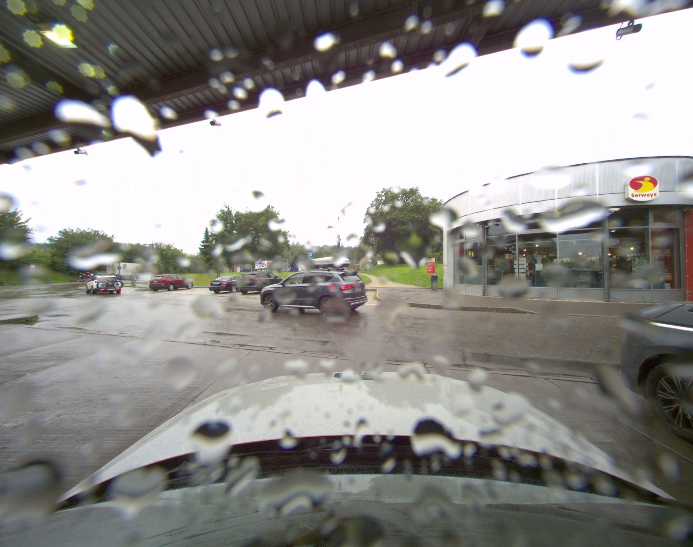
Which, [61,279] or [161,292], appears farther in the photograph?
[61,279]

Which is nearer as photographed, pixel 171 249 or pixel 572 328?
pixel 572 328

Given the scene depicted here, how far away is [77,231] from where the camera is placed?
2522 inches

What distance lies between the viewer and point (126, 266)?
6769 centimetres

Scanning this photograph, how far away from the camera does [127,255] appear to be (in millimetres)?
80841

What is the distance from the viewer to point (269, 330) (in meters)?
7.27

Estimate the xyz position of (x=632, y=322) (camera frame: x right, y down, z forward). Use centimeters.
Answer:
(303, 51, 286)

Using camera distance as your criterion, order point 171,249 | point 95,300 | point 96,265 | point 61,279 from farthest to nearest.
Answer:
point 171,249
point 96,265
point 61,279
point 95,300

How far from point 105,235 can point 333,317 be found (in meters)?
75.9

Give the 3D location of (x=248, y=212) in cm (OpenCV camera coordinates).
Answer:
(-2091, -1290, 5973)

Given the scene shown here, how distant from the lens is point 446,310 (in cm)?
989

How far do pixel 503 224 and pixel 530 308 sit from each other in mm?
6288

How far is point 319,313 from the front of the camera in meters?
9.93

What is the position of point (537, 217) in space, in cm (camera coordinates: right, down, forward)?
(836, -241, 1188)

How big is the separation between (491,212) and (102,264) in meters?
76.5

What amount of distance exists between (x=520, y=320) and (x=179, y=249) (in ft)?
297

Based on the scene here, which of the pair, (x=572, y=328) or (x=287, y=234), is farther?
(x=287, y=234)

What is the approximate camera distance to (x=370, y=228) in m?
43.9

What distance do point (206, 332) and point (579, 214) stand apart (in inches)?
577

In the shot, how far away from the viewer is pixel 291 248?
56.9m

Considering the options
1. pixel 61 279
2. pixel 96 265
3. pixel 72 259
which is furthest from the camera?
pixel 96 265

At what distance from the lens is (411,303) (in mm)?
11205

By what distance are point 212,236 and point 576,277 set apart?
54.8 metres
